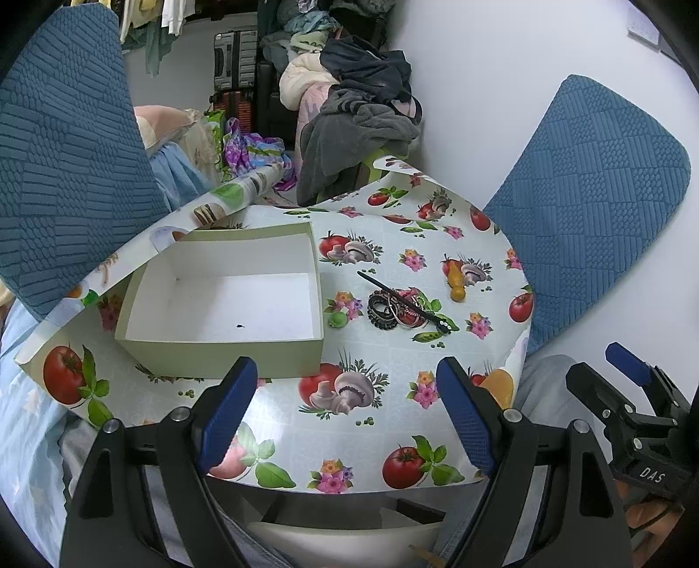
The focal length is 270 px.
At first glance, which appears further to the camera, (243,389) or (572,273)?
(572,273)

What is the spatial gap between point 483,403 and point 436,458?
0.323 metres

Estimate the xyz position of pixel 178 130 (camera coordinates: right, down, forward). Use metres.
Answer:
(-0.397, -0.376, 0.463)

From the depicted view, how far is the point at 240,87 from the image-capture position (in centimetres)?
115.2

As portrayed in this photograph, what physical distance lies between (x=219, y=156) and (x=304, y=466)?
148.5 cm

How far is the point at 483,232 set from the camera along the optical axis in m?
0.553

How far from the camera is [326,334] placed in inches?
14.78

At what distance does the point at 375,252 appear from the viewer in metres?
0.495

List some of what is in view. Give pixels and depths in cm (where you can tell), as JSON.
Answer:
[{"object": "white wall", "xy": [480, 65]}, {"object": "black hair stick", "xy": [406, 299], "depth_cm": 41.0}, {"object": "open pale green box", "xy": [222, 349], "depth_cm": 24.3}, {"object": "fruit-print tablecloth", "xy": [385, 362], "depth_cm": 36.3}]

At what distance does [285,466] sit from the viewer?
0.268m

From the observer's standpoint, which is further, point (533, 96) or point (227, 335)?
point (533, 96)

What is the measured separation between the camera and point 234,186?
49.2 cm

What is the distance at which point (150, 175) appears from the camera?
1.190 ft

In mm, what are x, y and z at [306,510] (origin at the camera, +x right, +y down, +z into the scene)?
(-103, 567, 507)

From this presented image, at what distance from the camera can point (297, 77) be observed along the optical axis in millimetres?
967

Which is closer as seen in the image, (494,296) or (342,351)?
(342,351)

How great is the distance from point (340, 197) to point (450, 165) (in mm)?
405

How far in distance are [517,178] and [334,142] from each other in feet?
1.876
